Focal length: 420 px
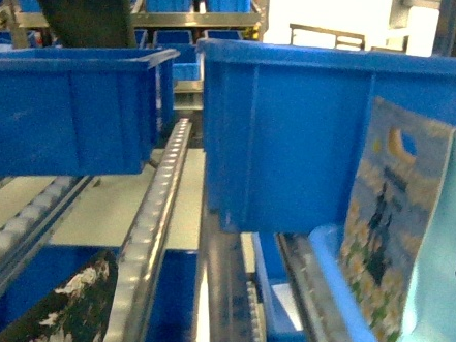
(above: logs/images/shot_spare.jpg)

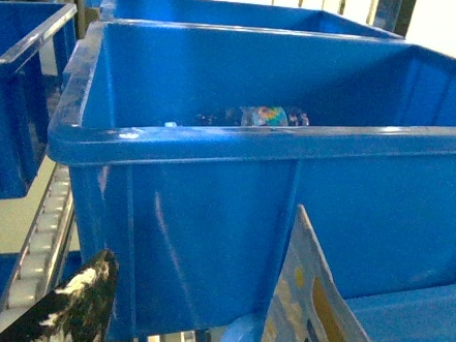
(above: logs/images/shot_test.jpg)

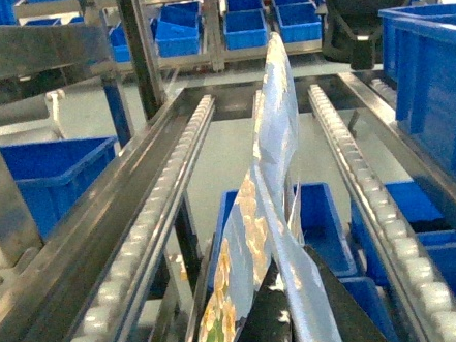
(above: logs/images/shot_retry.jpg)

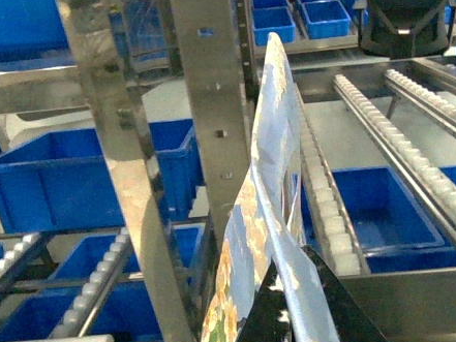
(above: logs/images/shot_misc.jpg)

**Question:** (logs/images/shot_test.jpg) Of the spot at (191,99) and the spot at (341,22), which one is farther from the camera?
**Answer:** the spot at (341,22)

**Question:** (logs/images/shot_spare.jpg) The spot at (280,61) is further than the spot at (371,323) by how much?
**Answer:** 0.061 m

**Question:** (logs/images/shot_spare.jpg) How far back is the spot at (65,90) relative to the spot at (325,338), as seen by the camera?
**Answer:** 0.304 m

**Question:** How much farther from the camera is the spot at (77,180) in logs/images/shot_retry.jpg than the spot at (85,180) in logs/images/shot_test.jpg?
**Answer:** 0.717 m

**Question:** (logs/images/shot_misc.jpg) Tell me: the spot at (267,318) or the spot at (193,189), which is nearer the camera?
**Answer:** the spot at (267,318)

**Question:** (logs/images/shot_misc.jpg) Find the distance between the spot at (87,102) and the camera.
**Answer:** 0.376 m

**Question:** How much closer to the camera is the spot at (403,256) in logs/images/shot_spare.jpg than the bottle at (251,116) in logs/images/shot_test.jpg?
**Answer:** 0.302 m

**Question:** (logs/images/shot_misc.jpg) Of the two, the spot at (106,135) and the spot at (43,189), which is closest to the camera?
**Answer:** the spot at (106,135)

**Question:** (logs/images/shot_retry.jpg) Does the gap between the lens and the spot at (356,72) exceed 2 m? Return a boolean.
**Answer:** false

